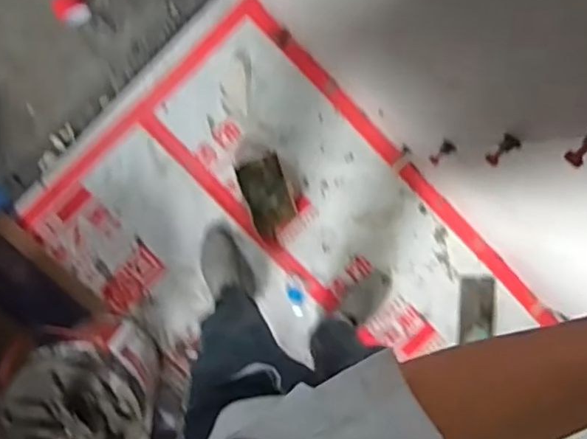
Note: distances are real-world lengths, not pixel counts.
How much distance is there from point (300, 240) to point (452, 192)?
0.417 meters

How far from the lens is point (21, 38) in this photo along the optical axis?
1.577 m

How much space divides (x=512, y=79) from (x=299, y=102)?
2.700 feet

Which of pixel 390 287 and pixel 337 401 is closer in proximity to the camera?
pixel 337 401

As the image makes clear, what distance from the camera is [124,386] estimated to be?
1.272 metres

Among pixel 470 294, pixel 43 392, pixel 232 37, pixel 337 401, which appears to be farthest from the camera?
pixel 470 294

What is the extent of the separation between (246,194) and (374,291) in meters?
0.436

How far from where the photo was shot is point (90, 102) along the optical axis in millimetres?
1604

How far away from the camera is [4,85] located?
1.589 m

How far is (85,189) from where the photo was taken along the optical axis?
1570 millimetres

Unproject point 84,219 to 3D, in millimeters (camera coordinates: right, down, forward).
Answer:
(-560, 0, 1573)

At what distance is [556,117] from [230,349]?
1.765ft

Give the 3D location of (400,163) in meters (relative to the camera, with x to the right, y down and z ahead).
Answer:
(0.285, -0.149, 1.602)

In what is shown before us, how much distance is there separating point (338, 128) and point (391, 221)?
290 millimetres

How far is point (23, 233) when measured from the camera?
1.557 metres

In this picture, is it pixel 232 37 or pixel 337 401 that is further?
pixel 232 37

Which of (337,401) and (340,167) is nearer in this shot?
(337,401)

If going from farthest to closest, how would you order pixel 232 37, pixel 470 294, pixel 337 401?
pixel 470 294 > pixel 232 37 > pixel 337 401

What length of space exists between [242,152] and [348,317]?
1.739 ft

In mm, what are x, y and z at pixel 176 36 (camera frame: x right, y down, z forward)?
(-312, -485, 1585)

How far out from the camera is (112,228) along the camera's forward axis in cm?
158.4

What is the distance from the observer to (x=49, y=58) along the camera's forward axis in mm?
1579

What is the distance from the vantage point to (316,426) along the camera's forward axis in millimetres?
323
